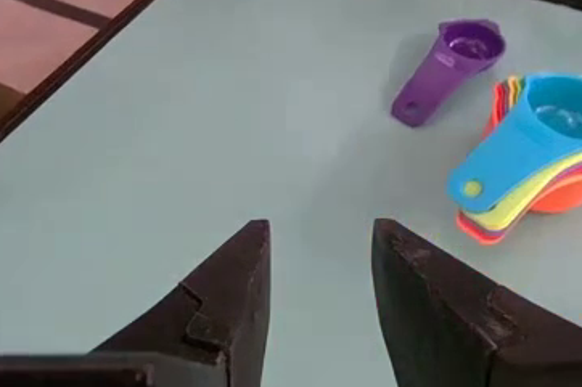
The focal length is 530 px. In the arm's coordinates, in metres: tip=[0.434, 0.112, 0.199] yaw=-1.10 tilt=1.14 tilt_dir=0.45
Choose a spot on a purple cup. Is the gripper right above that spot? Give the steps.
Purple cup: pixel (447, 69)
Spot straight below the gripper: below the image
Gap right in the image: about 0.122 m
Gap up in the image: about 0.271 m
Image right, in the arm's axes = (cos(yaw), sin(yaw)) = (cos(-1.10), sin(-1.10)) = (0.454, -0.891)
Image up, in the arm's axes = (-sin(yaw), cos(yaw)) = (0.891, 0.454)
Move = gap right * image right + gap up * image up = 0.122 * (0.454, -0.891) + 0.271 * (0.891, 0.454) = (0.297, 0.014) m
New position = tip + move = (0.434, 0.112) + (0.297, 0.014) = (0.731, 0.126) m
Length of the move = sqrt(0.297^2 + 0.014^2) = 0.297 m
Lined up (within 0.02 m)? 0.297 >= 0.02, so no
